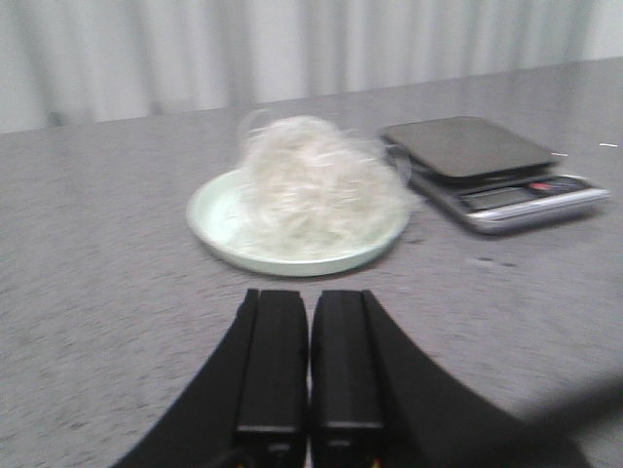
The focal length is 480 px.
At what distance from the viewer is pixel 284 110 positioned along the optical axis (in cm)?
72.4

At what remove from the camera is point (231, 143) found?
604mm

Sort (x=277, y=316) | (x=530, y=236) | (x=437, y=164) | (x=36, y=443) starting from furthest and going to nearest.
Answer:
(x=437, y=164)
(x=530, y=236)
(x=36, y=443)
(x=277, y=316)

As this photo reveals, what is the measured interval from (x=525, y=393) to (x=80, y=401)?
23.9 cm

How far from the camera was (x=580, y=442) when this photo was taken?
0.234 metres

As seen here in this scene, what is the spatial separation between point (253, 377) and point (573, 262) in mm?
356

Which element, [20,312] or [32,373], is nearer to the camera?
[32,373]

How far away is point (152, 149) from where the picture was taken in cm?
58.4

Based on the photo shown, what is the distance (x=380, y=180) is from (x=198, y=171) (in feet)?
0.727

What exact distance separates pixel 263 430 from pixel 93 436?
21.2 cm

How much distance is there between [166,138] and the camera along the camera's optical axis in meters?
0.619

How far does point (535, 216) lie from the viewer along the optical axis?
0.405 metres

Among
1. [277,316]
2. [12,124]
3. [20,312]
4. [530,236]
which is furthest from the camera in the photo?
[12,124]

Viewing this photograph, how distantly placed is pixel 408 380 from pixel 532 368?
236 millimetres

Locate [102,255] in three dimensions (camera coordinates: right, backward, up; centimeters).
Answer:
(-16.6, -38.0, -3.4)

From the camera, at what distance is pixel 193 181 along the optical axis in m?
0.502

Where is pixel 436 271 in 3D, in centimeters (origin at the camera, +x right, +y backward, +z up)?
(9.3, -35.8, -4.4)

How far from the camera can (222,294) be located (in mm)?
336

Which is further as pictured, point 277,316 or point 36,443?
point 36,443

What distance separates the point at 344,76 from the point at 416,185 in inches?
16.15

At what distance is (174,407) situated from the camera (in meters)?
0.071

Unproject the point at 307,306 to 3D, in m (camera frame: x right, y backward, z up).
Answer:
(-0.004, -0.323, -0.064)

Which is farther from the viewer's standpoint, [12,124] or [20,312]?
[12,124]
